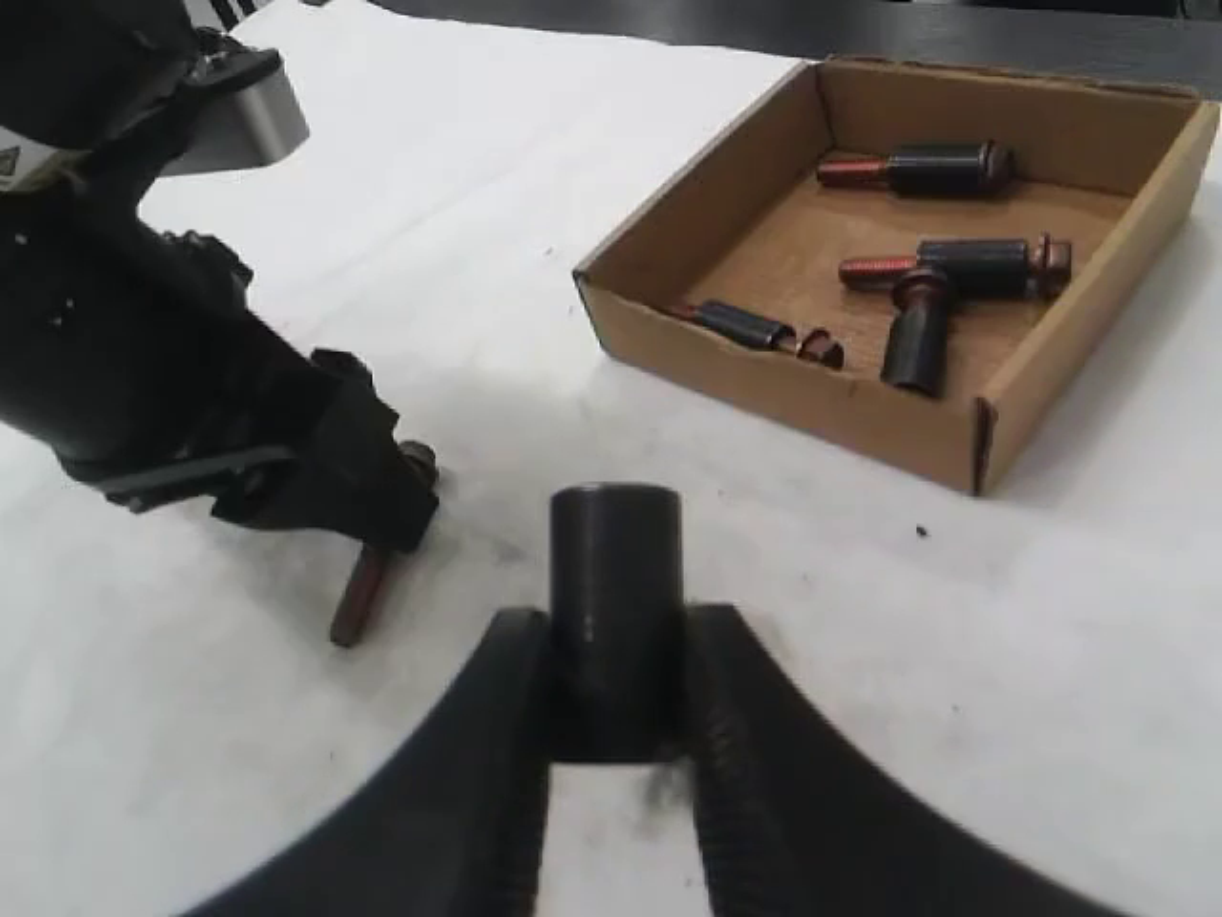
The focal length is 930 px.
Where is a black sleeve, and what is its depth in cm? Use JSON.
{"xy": [615, 562], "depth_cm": 11.5}
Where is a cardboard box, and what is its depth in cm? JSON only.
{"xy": [764, 373], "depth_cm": 29.3}
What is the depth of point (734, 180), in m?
0.373
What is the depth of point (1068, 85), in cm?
33.2
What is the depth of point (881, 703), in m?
0.234
